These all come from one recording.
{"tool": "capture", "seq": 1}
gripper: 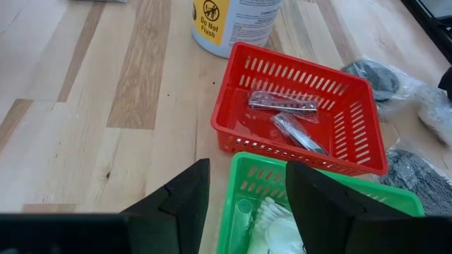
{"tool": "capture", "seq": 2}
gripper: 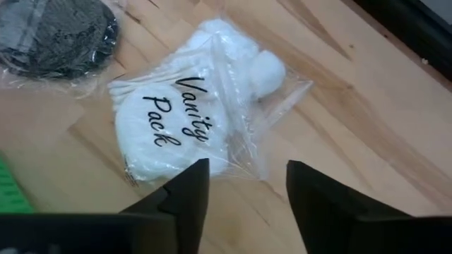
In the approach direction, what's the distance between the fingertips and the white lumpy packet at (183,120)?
about 0.044m

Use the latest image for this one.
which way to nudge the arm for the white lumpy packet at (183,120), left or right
left

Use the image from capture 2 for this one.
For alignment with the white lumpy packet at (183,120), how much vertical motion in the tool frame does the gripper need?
up 0.008m

